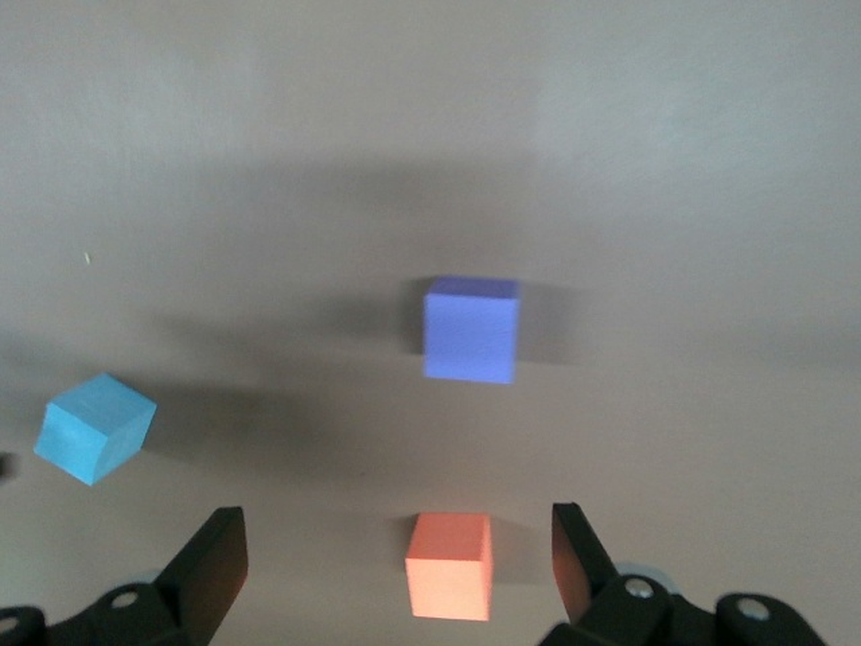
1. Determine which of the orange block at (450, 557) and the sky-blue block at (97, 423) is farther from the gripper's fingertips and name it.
sky-blue block
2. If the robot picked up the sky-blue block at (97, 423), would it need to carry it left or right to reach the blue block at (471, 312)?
right
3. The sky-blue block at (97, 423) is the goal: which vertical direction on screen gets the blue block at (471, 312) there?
down
